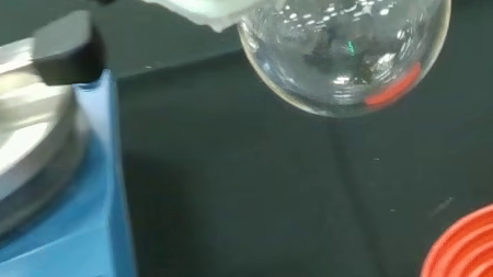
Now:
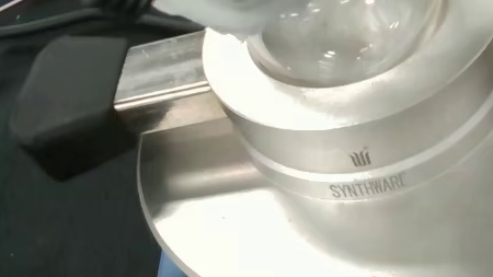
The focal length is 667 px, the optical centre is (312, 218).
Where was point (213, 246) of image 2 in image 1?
out of view
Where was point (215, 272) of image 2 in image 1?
out of view
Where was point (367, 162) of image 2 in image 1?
out of view
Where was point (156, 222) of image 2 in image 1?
out of view
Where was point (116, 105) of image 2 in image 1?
out of view
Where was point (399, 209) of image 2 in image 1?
out of view
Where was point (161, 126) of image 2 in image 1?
out of view
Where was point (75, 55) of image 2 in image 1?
out of view
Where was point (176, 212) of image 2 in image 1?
out of view
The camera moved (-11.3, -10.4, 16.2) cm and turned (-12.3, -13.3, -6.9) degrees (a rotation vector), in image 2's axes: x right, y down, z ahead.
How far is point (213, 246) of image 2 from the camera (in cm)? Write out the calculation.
In image 1: out of view, so can't triangulate
Depth by eye ≈ 17.3 cm
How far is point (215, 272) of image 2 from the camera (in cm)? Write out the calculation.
In image 1: out of view, so can't triangulate
Depth by eye ≈ 16.9 cm
